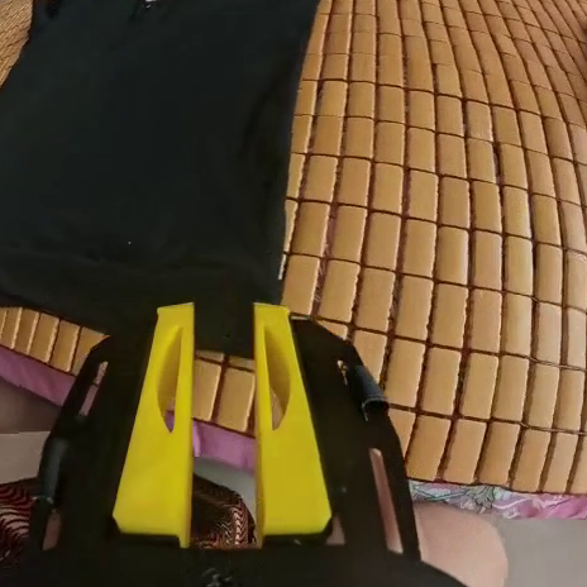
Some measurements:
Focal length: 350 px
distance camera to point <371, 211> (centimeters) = 22.2
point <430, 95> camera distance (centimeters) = 24.2
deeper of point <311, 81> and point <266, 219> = point <311, 81>
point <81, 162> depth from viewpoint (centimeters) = 25.2
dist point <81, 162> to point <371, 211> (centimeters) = 23.5
